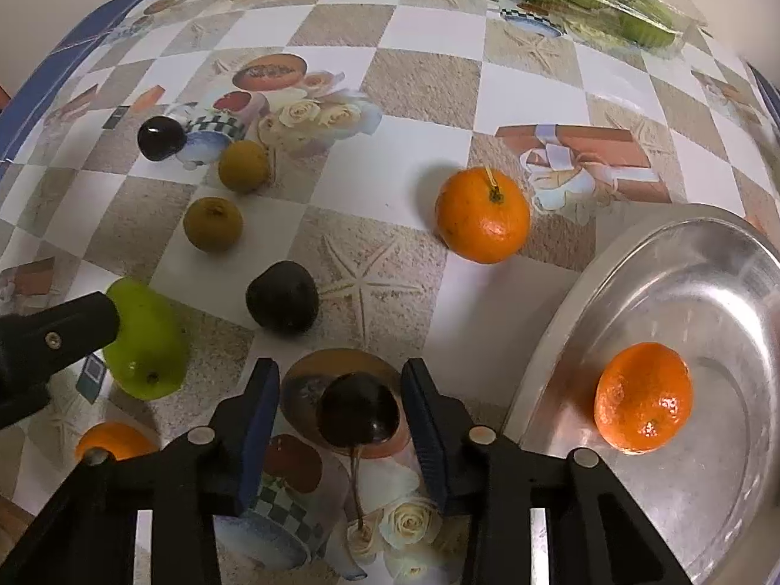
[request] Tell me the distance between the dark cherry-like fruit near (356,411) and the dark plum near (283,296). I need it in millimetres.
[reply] 47 millimetres.
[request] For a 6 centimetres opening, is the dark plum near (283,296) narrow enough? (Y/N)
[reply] Y.
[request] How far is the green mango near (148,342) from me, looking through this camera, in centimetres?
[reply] 12.1 centimetres.
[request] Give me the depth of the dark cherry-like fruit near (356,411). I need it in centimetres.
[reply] 10.8 centimetres.
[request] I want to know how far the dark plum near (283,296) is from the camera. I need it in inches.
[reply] 5.0 inches.
